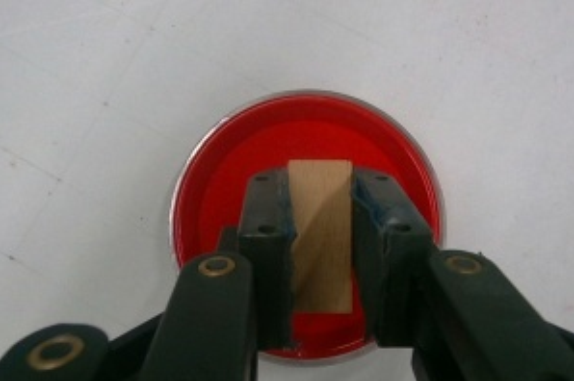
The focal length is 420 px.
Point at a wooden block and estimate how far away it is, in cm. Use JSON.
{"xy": [318, 177], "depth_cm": 9.6}
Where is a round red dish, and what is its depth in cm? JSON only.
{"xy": [307, 124], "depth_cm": 12.4}
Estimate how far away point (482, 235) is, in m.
0.131
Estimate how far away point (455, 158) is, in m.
0.133
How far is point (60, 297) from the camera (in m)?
0.137
